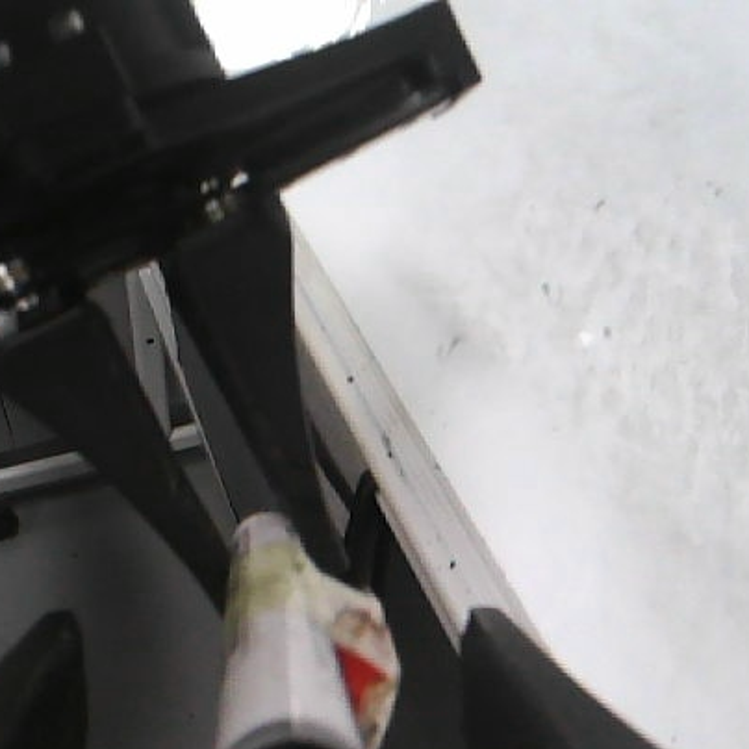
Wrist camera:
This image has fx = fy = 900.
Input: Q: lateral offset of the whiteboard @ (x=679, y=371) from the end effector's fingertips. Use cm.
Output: Right 10.6 cm
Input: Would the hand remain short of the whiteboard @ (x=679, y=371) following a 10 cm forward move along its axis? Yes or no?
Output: Yes
